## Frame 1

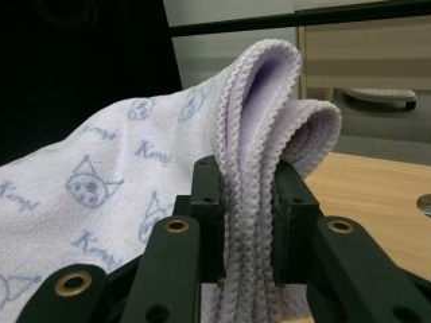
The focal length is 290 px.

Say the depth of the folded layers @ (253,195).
9.0 cm.

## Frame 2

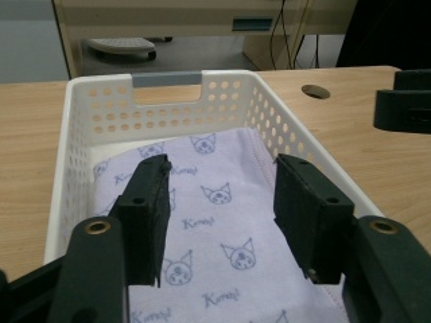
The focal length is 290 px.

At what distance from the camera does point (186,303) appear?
20.8 cm.

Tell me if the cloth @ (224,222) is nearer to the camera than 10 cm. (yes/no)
No.

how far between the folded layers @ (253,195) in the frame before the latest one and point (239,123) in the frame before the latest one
2.3 cm.

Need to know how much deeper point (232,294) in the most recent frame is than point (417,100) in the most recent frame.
5.0 cm.

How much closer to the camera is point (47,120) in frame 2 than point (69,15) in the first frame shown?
85.9 cm.

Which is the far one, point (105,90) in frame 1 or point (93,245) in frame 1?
Point (105,90) in frame 1.

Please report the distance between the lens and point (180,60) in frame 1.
163.2 cm.

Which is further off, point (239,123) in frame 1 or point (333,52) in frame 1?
Point (333,52) in frame 1.

